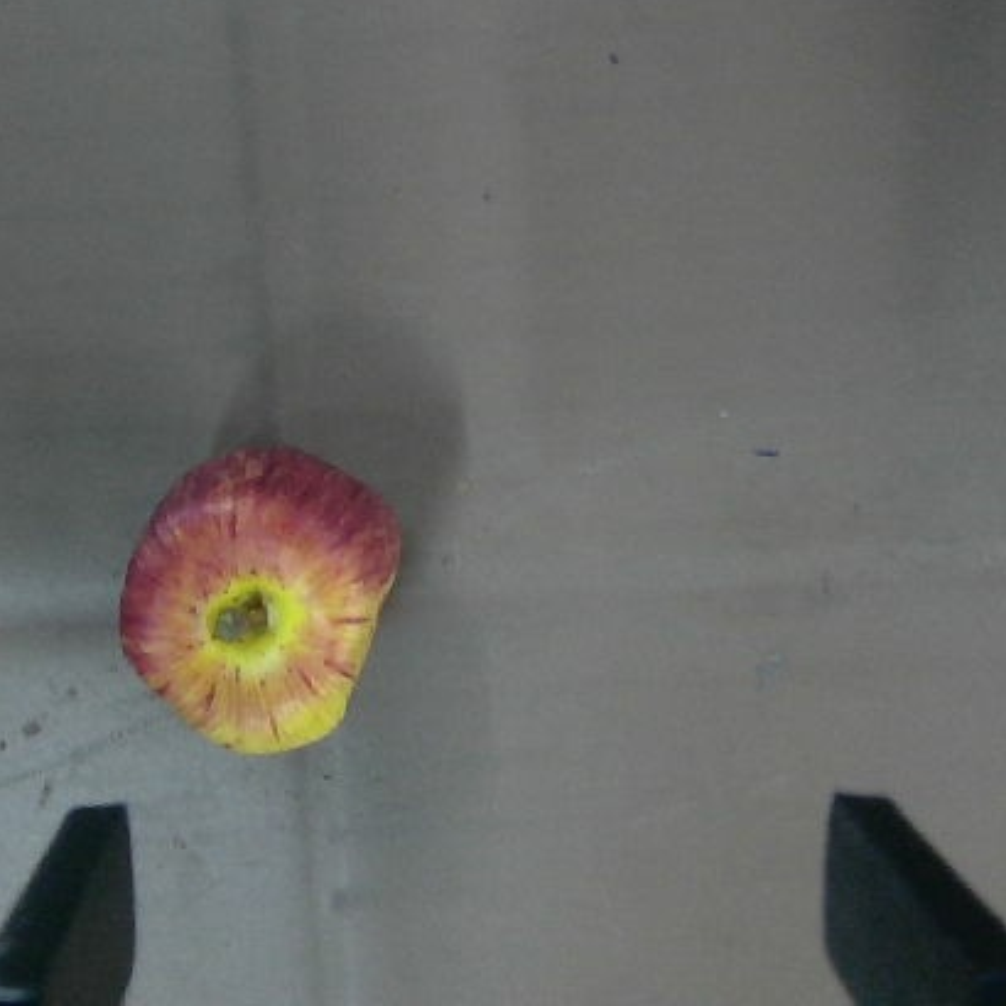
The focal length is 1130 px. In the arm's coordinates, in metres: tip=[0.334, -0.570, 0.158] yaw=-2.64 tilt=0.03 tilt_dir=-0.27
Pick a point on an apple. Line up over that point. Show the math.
Apple: pixel (266, 563)
Spot straight below the gripper: (446, 588)
Offset right in the image ≈ -0.041 m
Offset up in the image ≈ 0.020 m
Image right, in the arm's axes = (cos(yaw), sin(yaw)) = (cos(-2.64), sin(-2.64)) = (-0.877, -0.481)
Image up, in the arm's axes = (-sin(yaw), cos(yaw)) = (0.481, -0.877)
Move = offset right · image right + offset up · image up = -0.041 · (-0.877, -0.481) + 0.020 · (0.481, -0.877) = (0.046, 0.002) m
Target = tip + move = (0.334, -0.570) + (0.046, 0.002) = (0.380, -0.568) m
Distance to move = √(0.046² + 0.002²) = 0.046 m
Lined up to begin with (within 0.02 m)? 0.046 ≥ 0.02, so no
